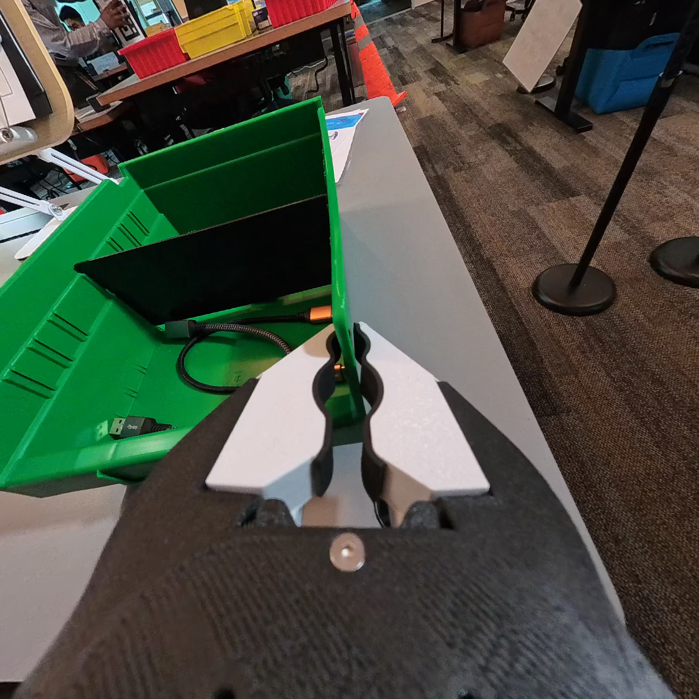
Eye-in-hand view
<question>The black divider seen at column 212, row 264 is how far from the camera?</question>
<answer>0.228 m.</answer>
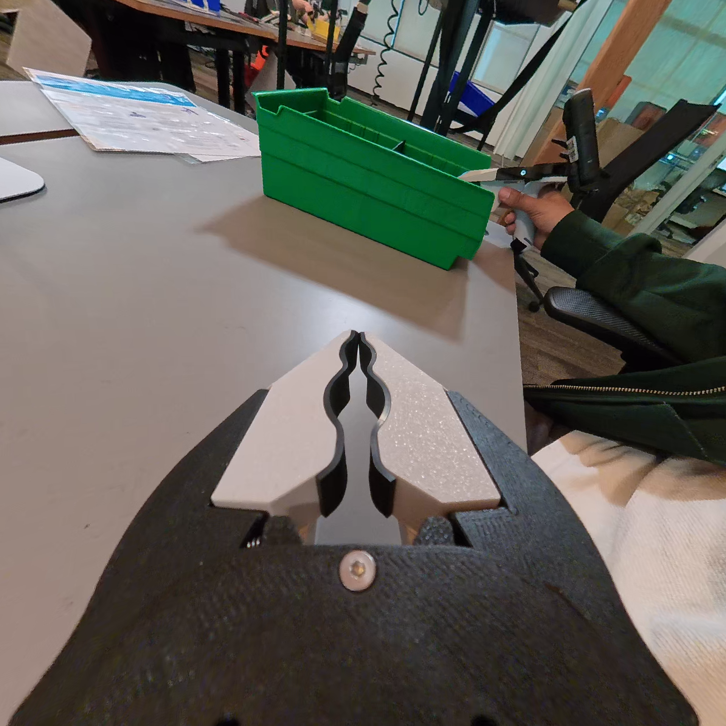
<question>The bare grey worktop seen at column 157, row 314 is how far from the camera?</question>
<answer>0.226 m.</answer>
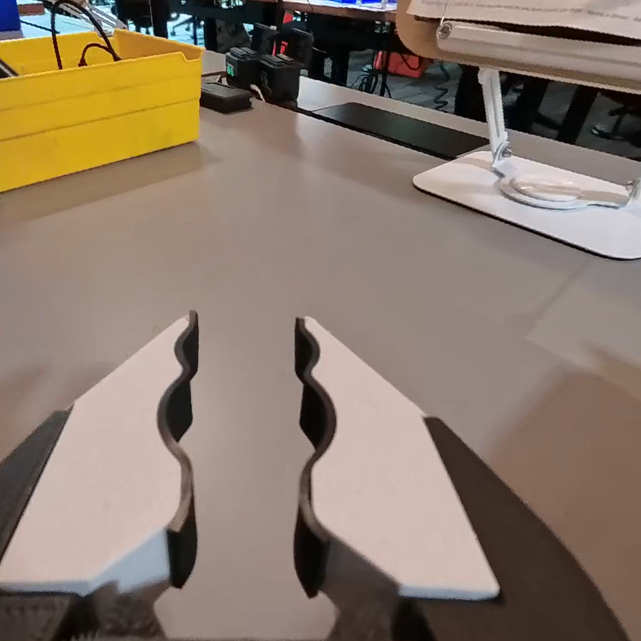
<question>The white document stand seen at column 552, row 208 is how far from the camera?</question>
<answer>0.504 m.</answer>
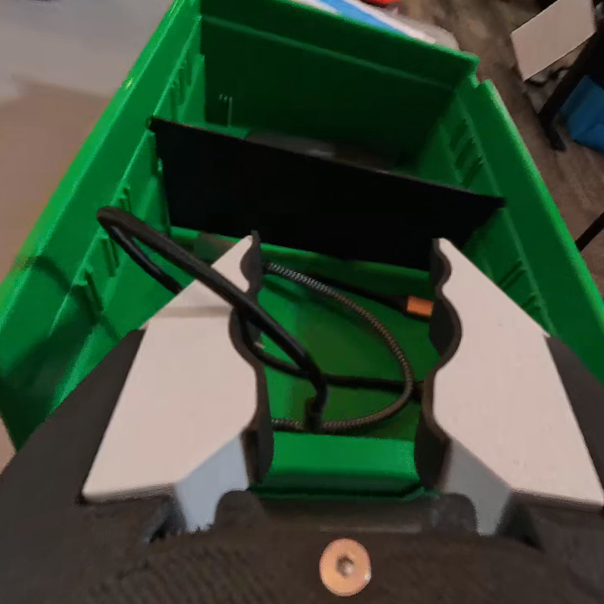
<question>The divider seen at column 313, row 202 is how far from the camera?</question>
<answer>0.245 m.</answer>
